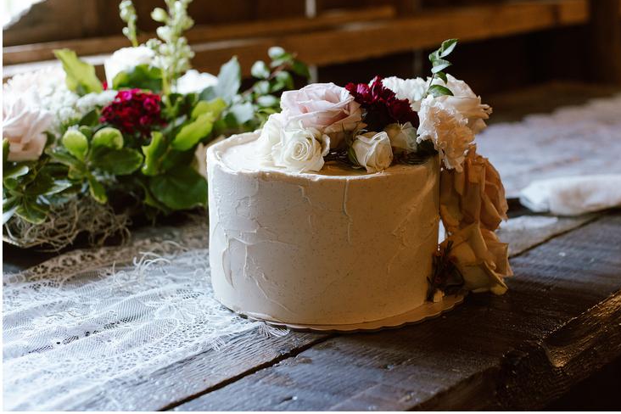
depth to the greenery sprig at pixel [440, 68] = 99 cm
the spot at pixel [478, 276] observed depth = 102 cm
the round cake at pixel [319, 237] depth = 94 cm
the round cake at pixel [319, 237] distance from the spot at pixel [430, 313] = 11 cm
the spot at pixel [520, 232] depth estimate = 122 cm
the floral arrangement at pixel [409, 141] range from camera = 98 cm
